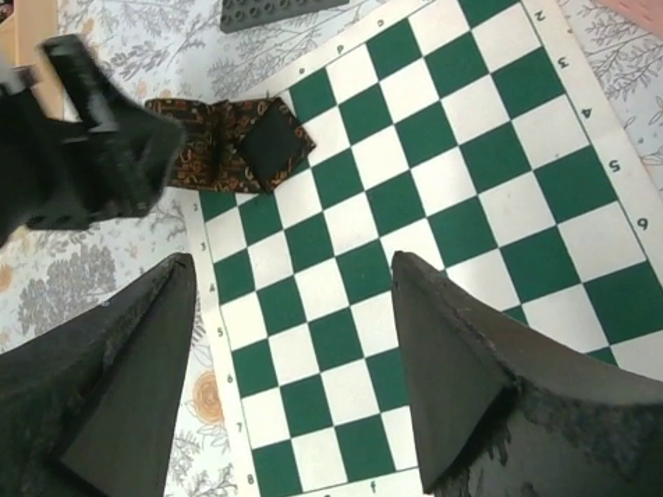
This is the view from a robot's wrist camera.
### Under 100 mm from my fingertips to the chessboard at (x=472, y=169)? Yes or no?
no

